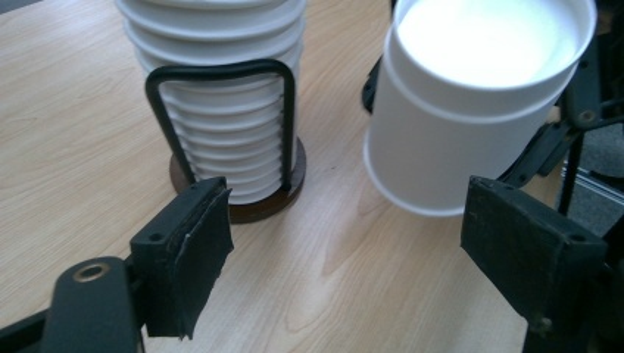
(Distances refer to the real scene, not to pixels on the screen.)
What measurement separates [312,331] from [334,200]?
0.10 m

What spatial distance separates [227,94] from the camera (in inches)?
6.12

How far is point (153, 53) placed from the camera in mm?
139

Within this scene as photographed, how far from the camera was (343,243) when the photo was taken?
0.23 metres

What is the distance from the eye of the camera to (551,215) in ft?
0.24

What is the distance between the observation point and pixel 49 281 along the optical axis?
0.20 metres

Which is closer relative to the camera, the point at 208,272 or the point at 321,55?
the point at 208,272

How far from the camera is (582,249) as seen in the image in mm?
62

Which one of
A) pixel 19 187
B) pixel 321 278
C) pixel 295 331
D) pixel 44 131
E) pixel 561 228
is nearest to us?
pixel 561 228

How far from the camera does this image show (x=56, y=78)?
309 mm

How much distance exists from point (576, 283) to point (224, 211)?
3.30 inches

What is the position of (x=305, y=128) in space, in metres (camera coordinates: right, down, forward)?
(-0.006, -0.045, 0.297)

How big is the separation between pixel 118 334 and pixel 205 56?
0.12 meters

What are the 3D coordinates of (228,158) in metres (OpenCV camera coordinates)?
(-0.050, -0.011, 0.190)

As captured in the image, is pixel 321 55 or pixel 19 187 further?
pixel 321 55

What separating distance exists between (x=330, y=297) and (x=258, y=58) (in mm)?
152

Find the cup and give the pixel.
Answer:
(455, 116)

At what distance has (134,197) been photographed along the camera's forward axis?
240 millimetres
